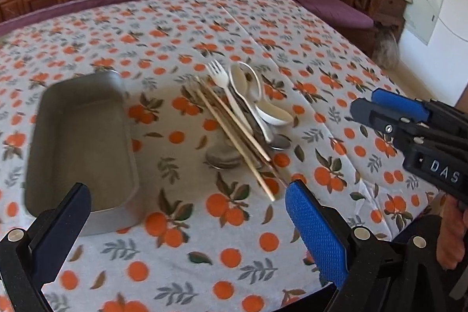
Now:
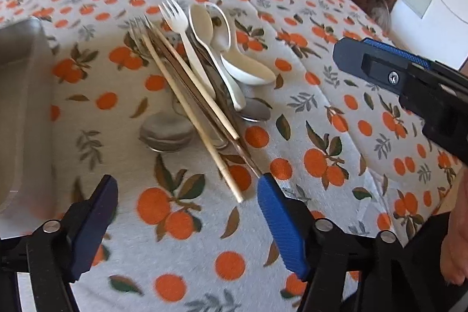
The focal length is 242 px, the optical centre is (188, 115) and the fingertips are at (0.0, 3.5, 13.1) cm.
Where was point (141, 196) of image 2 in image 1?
[208, 199]
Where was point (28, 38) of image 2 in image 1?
[108, 86]
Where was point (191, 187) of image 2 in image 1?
[241, 192]
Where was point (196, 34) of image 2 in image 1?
[235, 88]
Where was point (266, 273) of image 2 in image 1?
[293, 247]
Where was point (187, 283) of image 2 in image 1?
[241, 254]
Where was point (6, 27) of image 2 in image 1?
[88, 76]
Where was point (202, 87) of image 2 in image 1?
[243, 128]
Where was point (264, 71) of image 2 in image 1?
[285, 115]
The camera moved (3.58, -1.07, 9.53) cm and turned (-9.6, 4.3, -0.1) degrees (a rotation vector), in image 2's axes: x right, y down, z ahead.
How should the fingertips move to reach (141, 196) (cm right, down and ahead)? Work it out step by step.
Same point in image 1: (208, 199)
Lens distortion: too large to triangulate
Depth ≈ 16.3 cm
Right of the camera ≈ -3.4 cm
Down from the camera ≈ 5.7 cm
From the fingertips = (right, down, depth) − fingertips = (-3.4, 5.7, 16.3) − (0.0, 3.5, 13.1) = (-3.4, 2.2, 3.2) cm
Would the fingertips close on that exact spot? no
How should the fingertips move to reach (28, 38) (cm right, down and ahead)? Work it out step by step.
Same point in image 1: (108, 86)
Lens distortion: too large to triangulate
Depth ≈ 21.8 cm
Right of the camera ≈ -18.0 cm
Down from the camera ≈ -8.7 cm
From the fingertips = (right, down, depth) − fingertips = (-18.0, -8.7, 21.8) − (0.0, 3.5, 13.1) = (-18.0, -12.2, 8.7) cm
Would the fingertips close on that exact spot? no
